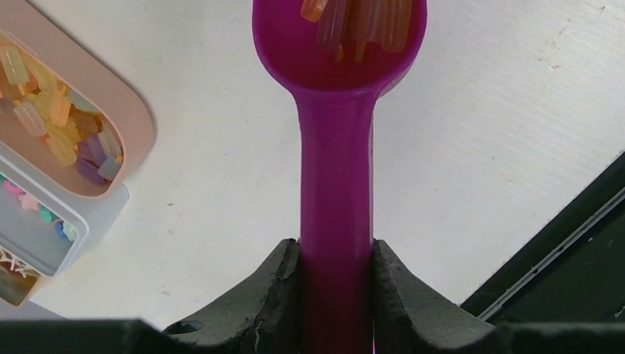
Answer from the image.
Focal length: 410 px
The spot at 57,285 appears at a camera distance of 52.3 centimetres.
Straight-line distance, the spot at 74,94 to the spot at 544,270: 38.4 centimetres.
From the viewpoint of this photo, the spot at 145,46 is 31.1 centimetres away.
